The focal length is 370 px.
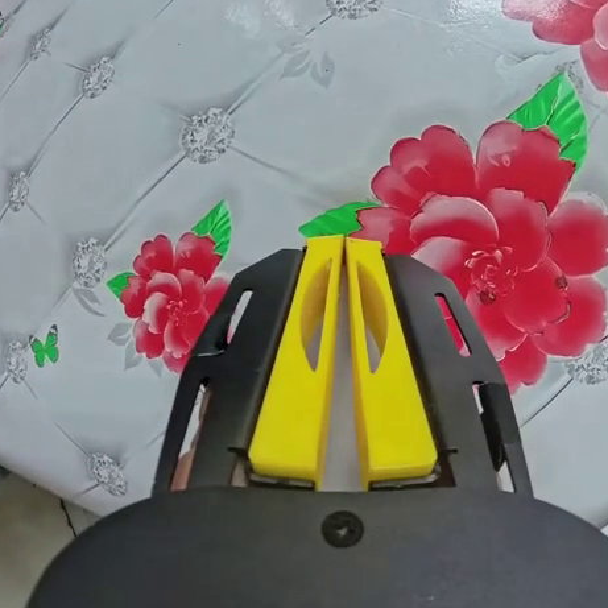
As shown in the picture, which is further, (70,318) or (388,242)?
(70,318)

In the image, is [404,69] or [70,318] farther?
[70,318]

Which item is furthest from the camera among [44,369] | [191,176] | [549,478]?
[44,369]

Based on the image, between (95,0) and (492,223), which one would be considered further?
(95,0)

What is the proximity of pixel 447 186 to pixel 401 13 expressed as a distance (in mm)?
103

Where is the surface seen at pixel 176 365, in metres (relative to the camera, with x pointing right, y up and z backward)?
(-0.072, -0.036, -0.205)

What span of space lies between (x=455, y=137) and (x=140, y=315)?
0.199 meters

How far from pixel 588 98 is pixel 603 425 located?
0.545 ft

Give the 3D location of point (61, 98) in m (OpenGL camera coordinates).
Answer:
(-0.198, 0.150, -0.230)

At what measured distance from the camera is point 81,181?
224 mm

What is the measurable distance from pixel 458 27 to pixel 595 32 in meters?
0.081

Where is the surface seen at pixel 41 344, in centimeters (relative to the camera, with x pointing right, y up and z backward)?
(-19.5, -3.7, -24.2)

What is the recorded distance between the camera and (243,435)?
71 mm

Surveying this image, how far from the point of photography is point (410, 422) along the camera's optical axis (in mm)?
72

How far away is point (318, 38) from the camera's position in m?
0.169

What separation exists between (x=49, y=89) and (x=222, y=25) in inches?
6.65

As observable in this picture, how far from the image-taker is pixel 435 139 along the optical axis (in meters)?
0.157

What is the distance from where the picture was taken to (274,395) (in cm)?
7.8

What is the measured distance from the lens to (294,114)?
0.580 ft

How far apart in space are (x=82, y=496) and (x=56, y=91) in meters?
0.309

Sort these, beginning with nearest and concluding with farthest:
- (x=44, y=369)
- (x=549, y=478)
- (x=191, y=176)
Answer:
(x=549, y=478) → (x=191, y=176) → (x=44, y=369)

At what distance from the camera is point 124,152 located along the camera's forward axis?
21.1cm

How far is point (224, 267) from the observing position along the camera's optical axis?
7.62 inches
